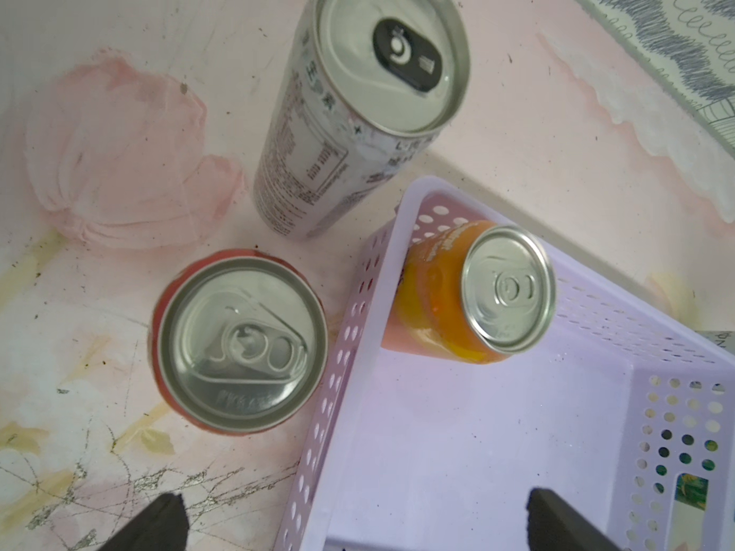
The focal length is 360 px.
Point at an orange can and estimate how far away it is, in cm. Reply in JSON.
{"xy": [473, 308], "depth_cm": 15.4}
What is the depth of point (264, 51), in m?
0.241
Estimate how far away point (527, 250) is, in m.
0.167
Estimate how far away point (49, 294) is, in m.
0.193
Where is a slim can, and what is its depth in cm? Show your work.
Location: (236, 341)
Opposite edges: (149, 347), (326, 335)
Apparent size = √((326 - 149)² + (347 - 335)²) = 177 px
True size ≈ 5.8 cm
Depth = focal length · true size / apparent size = 360 · 5.8 / 177 = 11.8 cm
